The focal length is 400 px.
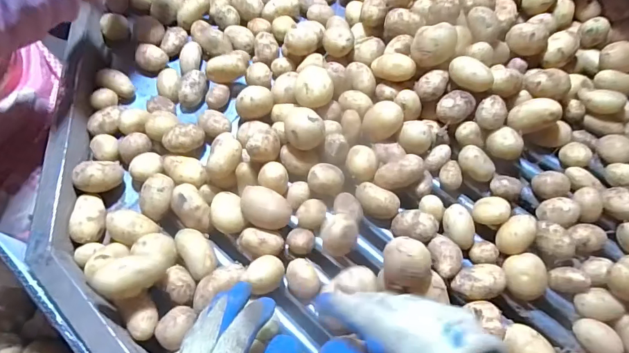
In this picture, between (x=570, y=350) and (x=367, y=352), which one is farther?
(x=570, y=350)

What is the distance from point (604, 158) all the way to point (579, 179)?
6.1 cm

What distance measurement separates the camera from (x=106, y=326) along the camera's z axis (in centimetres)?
38.8

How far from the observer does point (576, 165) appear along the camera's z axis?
1.588ft

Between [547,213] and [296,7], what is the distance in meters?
0.465

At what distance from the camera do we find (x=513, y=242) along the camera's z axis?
0.439 meters

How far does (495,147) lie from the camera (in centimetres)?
49.5

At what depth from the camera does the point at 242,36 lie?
0.605 metres

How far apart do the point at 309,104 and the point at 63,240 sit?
0.325 meters

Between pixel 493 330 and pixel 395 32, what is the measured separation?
40.4 centimetres

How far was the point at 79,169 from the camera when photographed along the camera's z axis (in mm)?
471

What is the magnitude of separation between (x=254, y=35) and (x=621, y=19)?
52.5 cm

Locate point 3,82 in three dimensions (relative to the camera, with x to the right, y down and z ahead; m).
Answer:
(-0.426, -0.130, 0.550)

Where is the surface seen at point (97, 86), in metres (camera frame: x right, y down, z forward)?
(-0.304, -0.126, 0.563)

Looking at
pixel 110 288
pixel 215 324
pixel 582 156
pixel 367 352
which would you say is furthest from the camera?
pixel 582 156

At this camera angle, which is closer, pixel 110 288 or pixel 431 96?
pixel 110 288

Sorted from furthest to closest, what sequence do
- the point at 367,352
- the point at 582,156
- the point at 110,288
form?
the point at 582,156 > the point at 110,288 > the point at 367,352

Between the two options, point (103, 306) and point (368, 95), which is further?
point (368, 95)

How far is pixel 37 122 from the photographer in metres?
0.553

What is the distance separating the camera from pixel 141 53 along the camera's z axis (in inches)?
23.06

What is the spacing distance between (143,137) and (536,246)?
484 millimetres

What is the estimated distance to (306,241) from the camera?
0.447 metres

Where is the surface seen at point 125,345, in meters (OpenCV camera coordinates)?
(-0.182, 0.162, 0.386)
